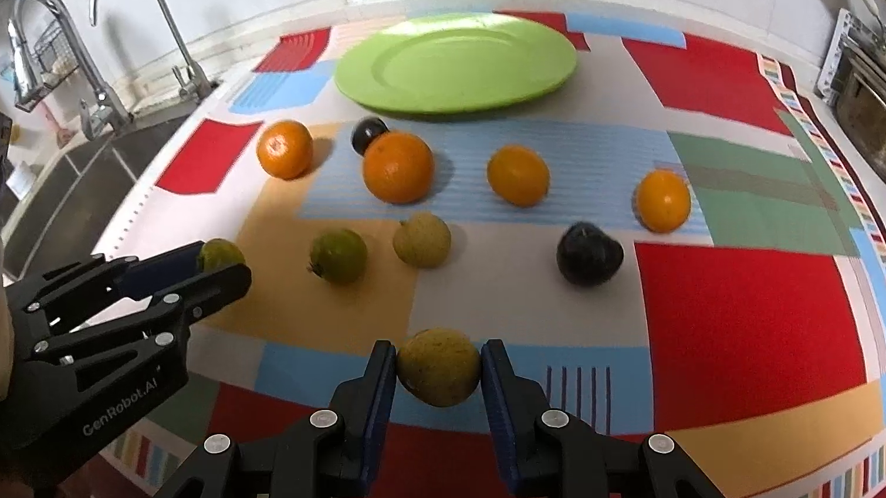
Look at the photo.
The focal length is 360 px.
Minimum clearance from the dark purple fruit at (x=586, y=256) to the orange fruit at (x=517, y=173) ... 1.1in
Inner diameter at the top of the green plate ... 7.4in
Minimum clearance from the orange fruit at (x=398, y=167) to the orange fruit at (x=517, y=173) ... 1.2in
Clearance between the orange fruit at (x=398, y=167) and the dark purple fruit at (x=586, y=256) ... 2.9in
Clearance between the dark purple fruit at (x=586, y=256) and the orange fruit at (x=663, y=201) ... 1.4in
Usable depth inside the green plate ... 0.6in
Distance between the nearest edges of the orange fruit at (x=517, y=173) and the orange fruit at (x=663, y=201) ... 1.9in
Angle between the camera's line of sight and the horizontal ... 54 deg
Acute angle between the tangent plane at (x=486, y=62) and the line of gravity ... 88 deg
